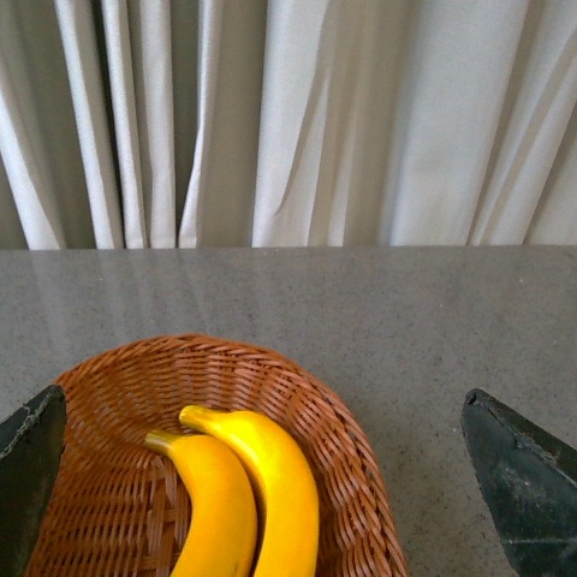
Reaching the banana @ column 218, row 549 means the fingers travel 1.2 cm to the left, 16.5 cm down and 6.9 cm forward.
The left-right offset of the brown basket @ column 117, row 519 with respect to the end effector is 7.7 cm to the left.
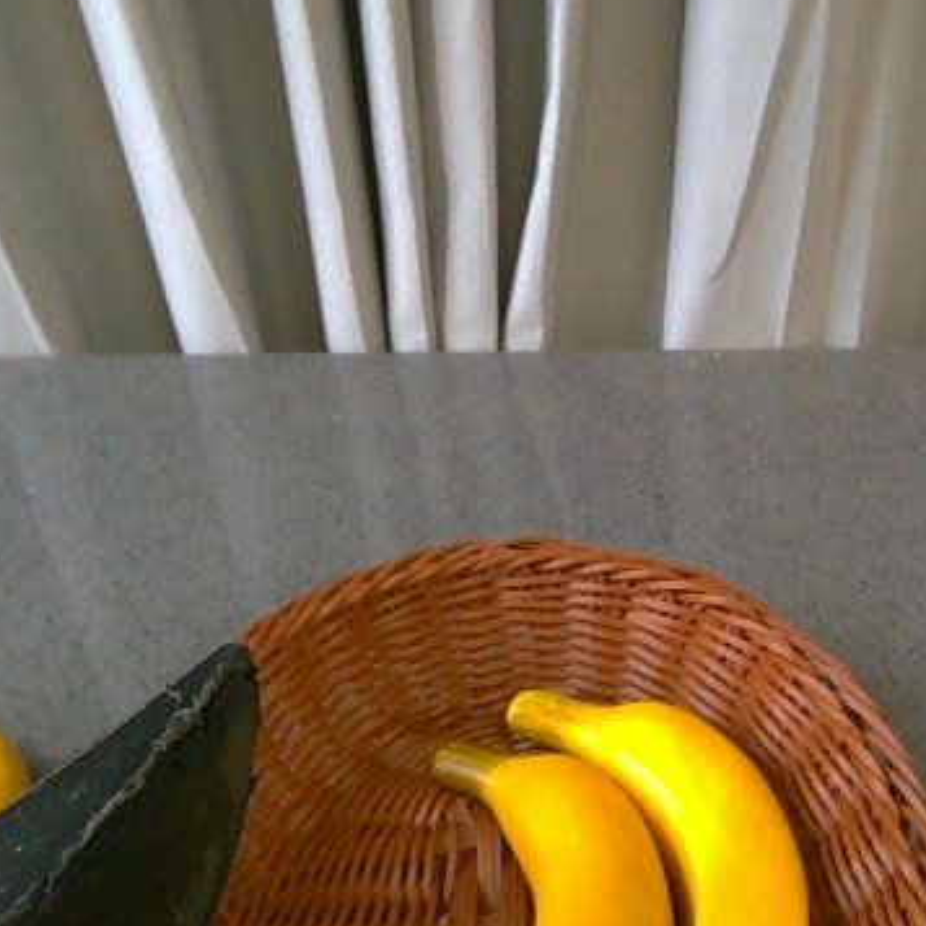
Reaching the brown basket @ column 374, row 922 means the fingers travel 7.6 cm to the left, 20.6 cm down and 11.8 cm forward.
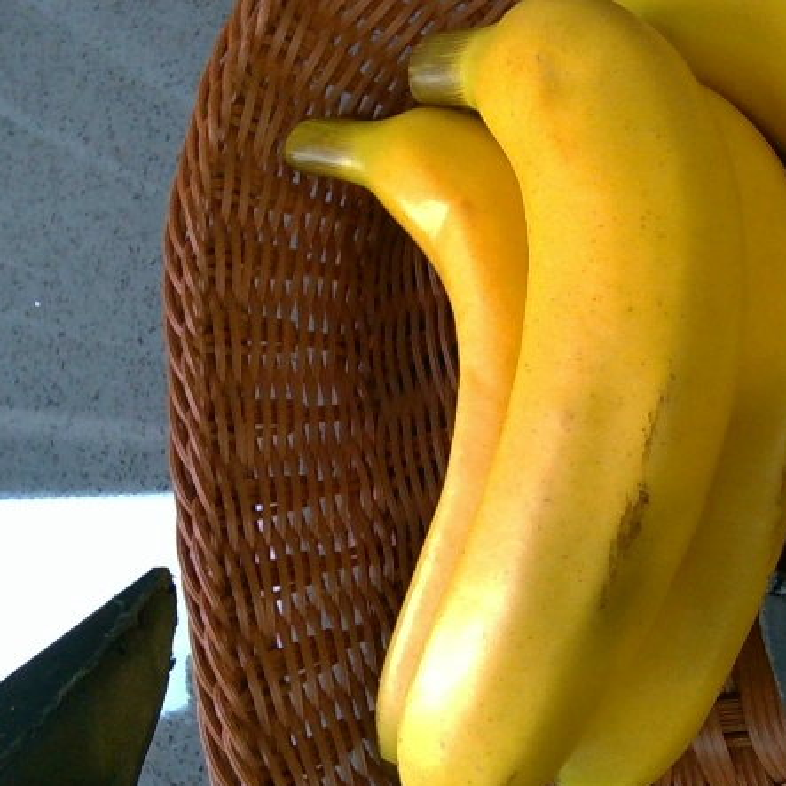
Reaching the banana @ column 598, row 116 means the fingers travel 2.4 cm to the right, 5.6 cm up and 5.8 cm forward.
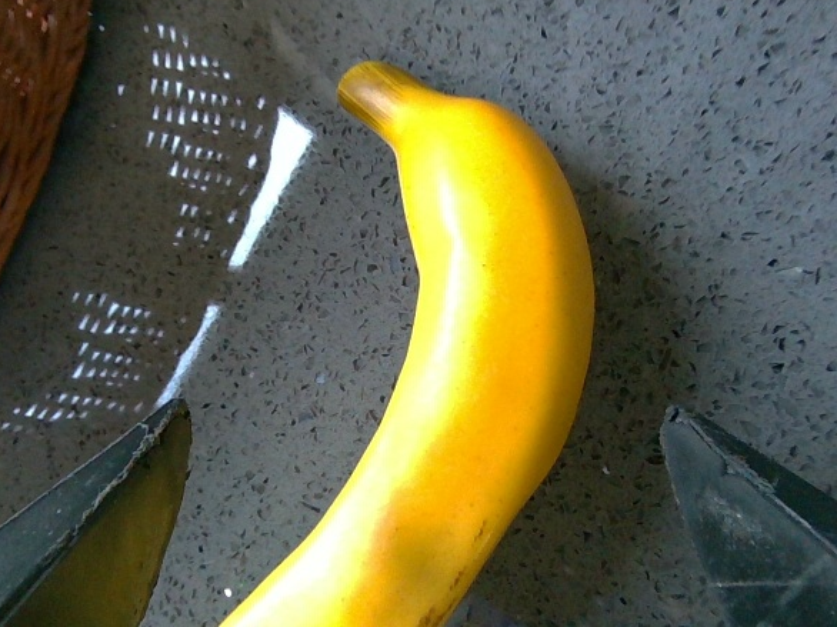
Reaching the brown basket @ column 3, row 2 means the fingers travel 11.3 cm to the left, 6.1 cm up and 10.1 cm forward.
